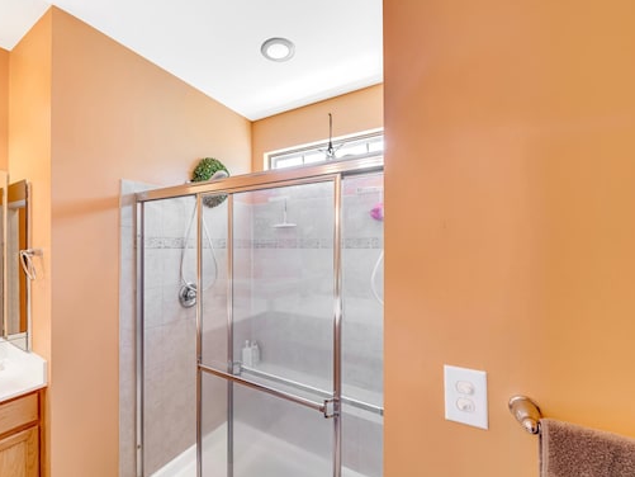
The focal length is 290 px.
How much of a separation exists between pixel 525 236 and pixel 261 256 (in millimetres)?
1576

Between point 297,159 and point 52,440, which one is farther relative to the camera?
point 297,159

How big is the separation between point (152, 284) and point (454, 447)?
1.69m

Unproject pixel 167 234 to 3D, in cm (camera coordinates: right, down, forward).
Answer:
(-99, -3, 176)

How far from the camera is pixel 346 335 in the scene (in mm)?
1701

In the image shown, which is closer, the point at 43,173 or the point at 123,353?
the point at 43,173

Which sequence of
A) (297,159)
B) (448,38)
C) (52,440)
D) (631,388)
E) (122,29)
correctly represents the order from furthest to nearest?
(297,159)
(122,29)
(52,440)
(448,38)
(631,388)

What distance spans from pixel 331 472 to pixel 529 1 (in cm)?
185

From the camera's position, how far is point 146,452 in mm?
1604

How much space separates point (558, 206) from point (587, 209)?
0.15ft

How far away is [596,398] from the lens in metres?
0.64

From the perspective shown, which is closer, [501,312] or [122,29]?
[501,312]

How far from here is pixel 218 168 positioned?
2169mm

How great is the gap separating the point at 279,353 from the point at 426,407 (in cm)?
131

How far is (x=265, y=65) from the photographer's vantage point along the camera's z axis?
1895 mm

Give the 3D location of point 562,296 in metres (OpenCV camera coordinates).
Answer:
(0.50, 0.12, 0.66)

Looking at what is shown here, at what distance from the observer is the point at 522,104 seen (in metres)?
0.69

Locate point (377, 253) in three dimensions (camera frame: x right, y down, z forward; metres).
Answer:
(0.34, 0.09, 1.77)

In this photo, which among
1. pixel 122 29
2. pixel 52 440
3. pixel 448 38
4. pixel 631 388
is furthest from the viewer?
pixel 122 29

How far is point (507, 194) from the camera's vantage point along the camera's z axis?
70 centimetres

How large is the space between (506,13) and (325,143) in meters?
1.80

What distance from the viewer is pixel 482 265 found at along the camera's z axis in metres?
0.71

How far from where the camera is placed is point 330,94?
2306 millimetres
